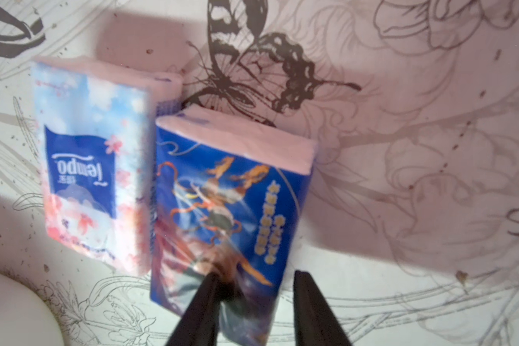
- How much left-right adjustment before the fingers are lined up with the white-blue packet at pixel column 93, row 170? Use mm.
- Left by 60 mm.
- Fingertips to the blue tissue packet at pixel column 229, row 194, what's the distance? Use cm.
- 4.0 cm.
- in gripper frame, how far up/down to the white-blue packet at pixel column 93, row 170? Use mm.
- Up by 36 mm.
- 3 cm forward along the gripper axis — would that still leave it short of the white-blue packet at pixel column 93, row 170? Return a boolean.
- False
